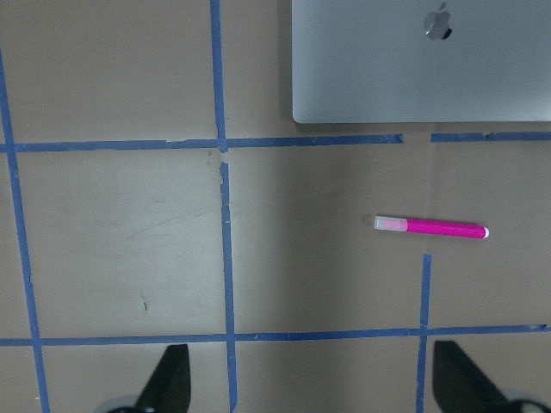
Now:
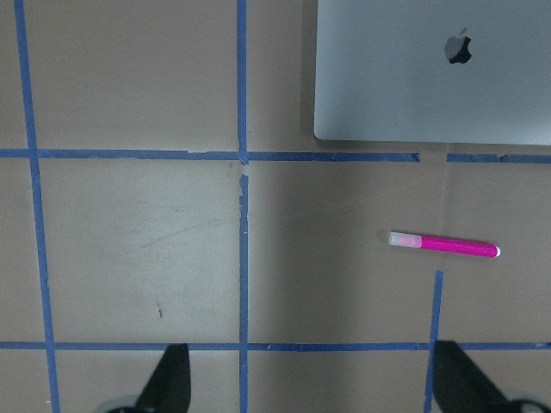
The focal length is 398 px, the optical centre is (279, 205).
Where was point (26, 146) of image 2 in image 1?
[3, 141]
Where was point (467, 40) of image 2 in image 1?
[447, 14]
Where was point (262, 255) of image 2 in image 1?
[245, 244]
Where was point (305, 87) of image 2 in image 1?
[282, 70]
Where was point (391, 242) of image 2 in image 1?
[376, 226]
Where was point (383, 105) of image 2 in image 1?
[362, 86]
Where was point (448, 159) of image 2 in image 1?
[433, 139]
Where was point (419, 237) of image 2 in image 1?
[405, 221]
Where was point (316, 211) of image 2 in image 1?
[299, 197]
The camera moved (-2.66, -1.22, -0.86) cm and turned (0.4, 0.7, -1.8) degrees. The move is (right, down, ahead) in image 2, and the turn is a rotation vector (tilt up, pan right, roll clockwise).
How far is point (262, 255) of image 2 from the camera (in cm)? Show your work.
Same point in image 1: (245, 244)
Lens distortion: small
Without the rotation = (245, 244) rotated by (-0.4, -0.7, 1.8) degrees = (239, 246)
Shift in x = 239 − 262 = -23 px
Pixels from centre = 239 − 279 = -40 px
Depth = (focal length × move right − pixels from centre × move ahead) ÷ shift = (398 × (-2.66) − (-40) × (-0.86)) ÷ (-23) = (-1058.68 − 34.4) ÷ (-23) = -1093.08 ÷ (-23) = 47.5 cm
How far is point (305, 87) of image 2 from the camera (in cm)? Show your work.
Same point in image 1: (282, 70)
Lens distortion: small
Without the rotation = (282, 70) rotated by (-0.4, -0.7, 1.8) degrees = (281, 73)
Shift in x = 281 − 305 = -24 px
Pixels from centre = 281 − 279 = 2 px
Depth = (focal length × move right − pixels from centre × move ahead) ÷ shift = (398 × (-2.66) − 2 × (-0.86)) ÷ (-24) = (-1058.68 − (-1.72)) ÷ (-24) = -1056.96 ÷ (-24) = 44.0 cm
